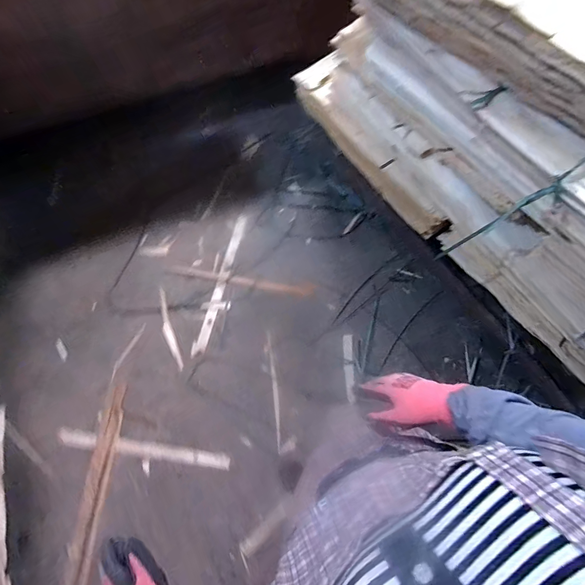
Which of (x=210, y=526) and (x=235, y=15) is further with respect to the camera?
(x=235, y=15)

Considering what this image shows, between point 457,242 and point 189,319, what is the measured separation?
990mm

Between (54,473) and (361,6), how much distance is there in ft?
5.093

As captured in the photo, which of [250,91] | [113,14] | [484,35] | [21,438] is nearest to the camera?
[484,35]

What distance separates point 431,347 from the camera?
1338 millimetres

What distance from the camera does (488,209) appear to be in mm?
861

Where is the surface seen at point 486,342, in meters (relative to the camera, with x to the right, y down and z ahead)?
(0.698, 0.181, 1.239)

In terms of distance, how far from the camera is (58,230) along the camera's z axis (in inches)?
55.99

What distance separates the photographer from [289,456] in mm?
1200

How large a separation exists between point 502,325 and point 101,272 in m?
1.512

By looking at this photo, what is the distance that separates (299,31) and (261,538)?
74.72 inches

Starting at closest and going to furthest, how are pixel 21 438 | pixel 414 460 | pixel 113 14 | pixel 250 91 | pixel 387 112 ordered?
pixel 414 460
pixel 387 112
pixel 21 438
pixel 113 14
pixel 250 91

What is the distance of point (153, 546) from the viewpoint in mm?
1098

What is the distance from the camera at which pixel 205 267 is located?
143.3 centimetres

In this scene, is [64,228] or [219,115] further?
[219,115]

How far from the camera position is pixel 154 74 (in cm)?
146.7

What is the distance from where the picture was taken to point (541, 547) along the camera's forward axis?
19.8 centimetres

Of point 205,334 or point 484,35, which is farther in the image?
point 205,334

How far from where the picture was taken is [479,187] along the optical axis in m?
0.839

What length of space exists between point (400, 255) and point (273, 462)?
94.1 centimetres

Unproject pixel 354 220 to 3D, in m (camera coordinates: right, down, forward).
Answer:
(0.270, -0.312, 1.488)

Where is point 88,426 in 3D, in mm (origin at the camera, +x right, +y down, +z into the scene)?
(-739, 485, 1242)

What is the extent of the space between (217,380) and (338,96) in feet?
3.418
